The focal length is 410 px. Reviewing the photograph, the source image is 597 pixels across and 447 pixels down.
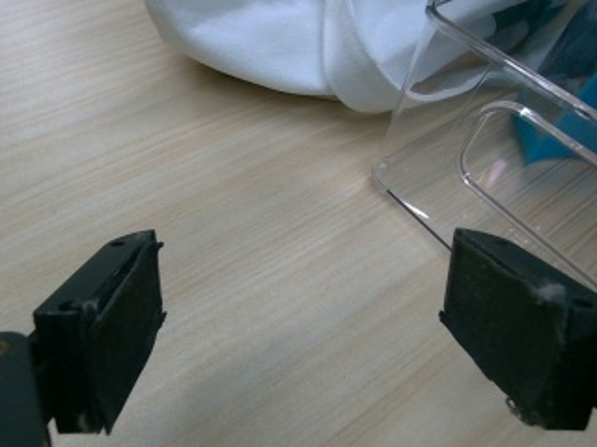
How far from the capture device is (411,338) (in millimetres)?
149

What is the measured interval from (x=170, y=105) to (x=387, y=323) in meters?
0.15

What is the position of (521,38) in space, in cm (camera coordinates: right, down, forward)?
(13.5, -11.3, 25.4)

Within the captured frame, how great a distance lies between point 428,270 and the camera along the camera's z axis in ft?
0.54

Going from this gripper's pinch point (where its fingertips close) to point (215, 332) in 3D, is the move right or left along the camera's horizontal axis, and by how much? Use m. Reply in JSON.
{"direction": "left", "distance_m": 0.032}

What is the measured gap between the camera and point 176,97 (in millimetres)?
211

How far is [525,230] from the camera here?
0.18 m

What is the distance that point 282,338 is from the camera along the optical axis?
14.3cm

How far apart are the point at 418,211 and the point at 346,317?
0.205 feet

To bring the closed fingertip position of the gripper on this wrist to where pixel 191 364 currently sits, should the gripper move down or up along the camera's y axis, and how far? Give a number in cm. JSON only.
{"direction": "down", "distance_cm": 4.0}

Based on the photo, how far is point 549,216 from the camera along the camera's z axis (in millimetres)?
186

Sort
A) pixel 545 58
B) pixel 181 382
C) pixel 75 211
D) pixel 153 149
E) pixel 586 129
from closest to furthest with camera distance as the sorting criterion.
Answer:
pixel 586 129 → pixel 181 382 → pixel 75 211 → pixel 153 149 → pixel 545 58

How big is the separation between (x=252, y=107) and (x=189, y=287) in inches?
4.24

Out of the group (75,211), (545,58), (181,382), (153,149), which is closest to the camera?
(181,382)

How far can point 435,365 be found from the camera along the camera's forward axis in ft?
0.47

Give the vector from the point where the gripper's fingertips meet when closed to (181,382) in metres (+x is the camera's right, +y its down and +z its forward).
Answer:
(-0.040, 0.045, 0.016)

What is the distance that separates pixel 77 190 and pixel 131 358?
0.12m

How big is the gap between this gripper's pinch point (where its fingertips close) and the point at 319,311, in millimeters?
45

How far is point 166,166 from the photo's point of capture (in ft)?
0.60

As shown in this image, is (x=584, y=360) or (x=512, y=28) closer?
(x=584, y=360)

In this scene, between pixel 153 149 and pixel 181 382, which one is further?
pixel 153 149

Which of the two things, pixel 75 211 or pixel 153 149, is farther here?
pixel 153 149

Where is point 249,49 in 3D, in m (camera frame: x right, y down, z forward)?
(-0.023, -0.082, 0.188)

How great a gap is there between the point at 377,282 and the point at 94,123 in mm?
154

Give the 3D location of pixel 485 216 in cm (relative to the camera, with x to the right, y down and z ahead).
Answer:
(7.9, -0.3, 17.7)

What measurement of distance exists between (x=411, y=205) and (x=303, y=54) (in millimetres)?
89

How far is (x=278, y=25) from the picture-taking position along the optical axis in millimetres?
193
